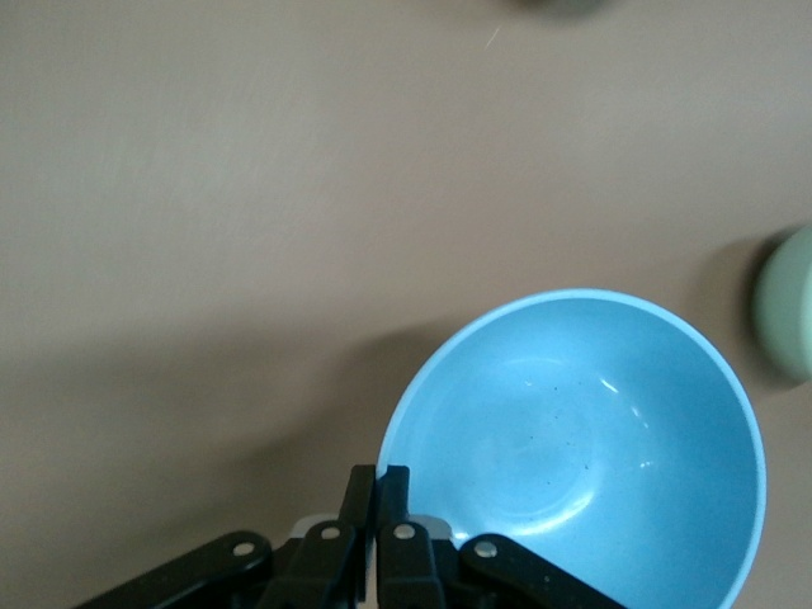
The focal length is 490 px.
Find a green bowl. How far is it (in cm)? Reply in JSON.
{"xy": [782, 307], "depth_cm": 33.9}
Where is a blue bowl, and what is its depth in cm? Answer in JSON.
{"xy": [579, 425], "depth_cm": 19.2}
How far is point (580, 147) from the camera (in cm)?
30.7
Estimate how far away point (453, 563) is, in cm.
11.2
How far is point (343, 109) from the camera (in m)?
0.25
